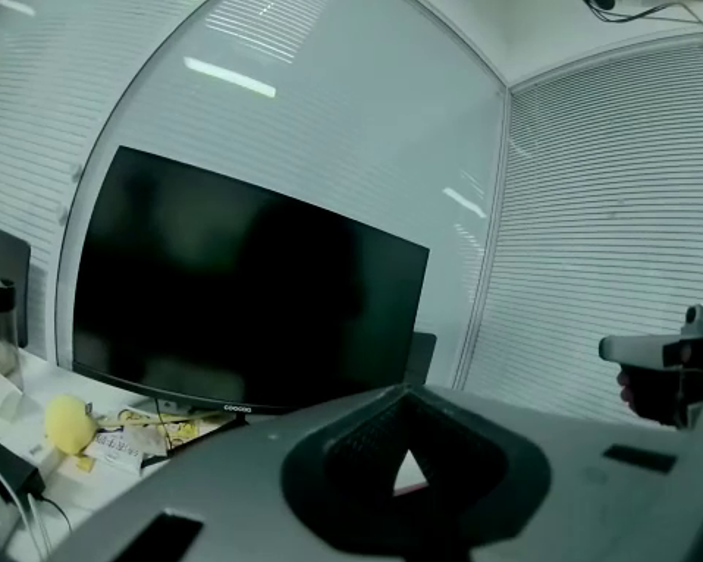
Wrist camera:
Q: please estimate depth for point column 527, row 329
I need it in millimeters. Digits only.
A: 589
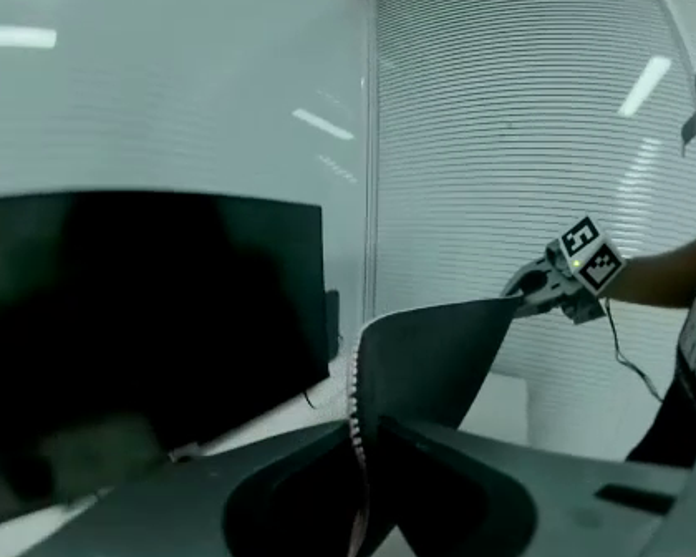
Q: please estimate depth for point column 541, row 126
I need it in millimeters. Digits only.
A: 576
